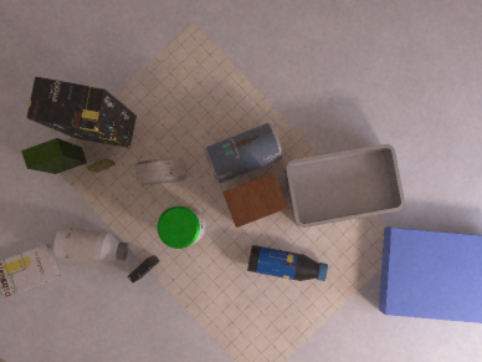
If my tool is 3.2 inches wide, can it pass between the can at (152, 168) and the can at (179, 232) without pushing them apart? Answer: no
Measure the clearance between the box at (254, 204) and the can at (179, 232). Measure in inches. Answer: 2.0
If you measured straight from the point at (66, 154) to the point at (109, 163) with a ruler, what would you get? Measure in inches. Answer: 3.6
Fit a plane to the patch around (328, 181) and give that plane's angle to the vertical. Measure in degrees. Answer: 90
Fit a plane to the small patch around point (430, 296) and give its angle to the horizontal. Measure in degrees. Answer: 0
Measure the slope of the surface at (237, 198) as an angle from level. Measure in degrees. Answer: 0
